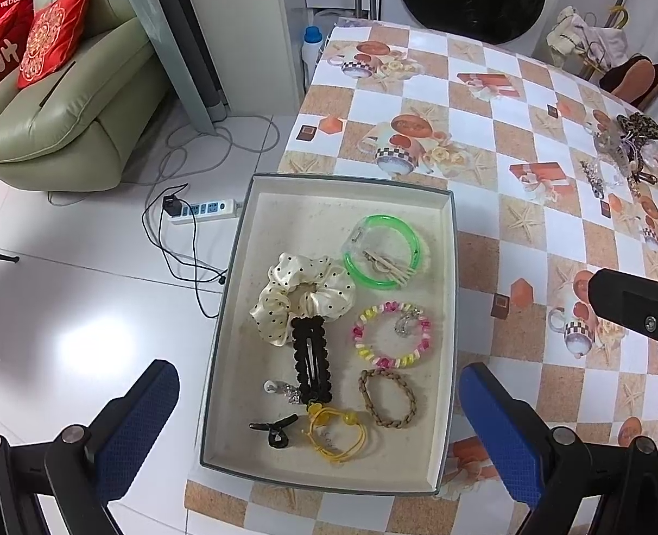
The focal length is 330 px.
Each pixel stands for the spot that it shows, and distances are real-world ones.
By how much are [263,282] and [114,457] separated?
272 millimetres

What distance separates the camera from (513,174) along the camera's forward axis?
37.2cm

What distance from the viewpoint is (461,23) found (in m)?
0.824

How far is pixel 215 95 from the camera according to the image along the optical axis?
101.3 cm

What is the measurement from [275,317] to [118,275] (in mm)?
944

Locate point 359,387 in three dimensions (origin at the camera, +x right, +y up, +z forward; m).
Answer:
(0.028, -0.107, 0.286)

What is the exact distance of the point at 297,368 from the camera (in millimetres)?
287

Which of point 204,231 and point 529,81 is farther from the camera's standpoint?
point 204,231

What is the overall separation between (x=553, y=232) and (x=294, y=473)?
393mm

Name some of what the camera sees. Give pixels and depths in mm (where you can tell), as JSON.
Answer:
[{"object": "yellow hair tie", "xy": [332, 433]}, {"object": "green sofa", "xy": [69, 102], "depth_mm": 554}, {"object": "green bangle", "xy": [380, 252]}, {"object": "shallow grey-rimmed tray", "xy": [447, 287], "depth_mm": 321}, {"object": "cream dotted scrunchie", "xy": [299, 295], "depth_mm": 304}, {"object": "braided brown bracelet", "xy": [388, 397]}]

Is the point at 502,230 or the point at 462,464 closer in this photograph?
the point at 462,464

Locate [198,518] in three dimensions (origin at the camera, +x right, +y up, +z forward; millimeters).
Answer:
(-364, -716, 703)

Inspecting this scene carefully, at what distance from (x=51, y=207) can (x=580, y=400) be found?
1716 millimetres

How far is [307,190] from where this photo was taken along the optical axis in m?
0.355

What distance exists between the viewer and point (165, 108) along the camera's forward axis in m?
1.175

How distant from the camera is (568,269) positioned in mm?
329

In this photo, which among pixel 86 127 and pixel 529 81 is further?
pixel 86 127

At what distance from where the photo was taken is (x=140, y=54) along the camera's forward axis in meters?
0.684
